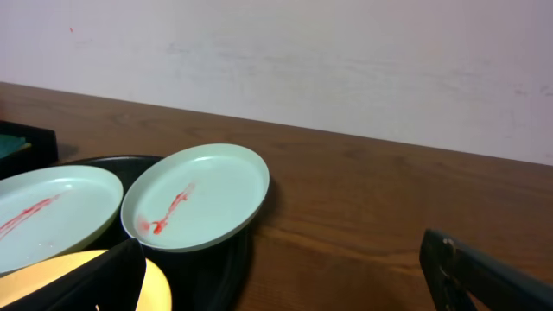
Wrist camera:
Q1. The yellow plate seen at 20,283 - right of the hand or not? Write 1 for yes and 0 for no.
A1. 0

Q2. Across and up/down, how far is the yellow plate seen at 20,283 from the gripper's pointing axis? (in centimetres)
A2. 22.8 to the left; 13.8 down

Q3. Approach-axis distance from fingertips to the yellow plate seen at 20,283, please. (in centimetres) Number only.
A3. 10.5

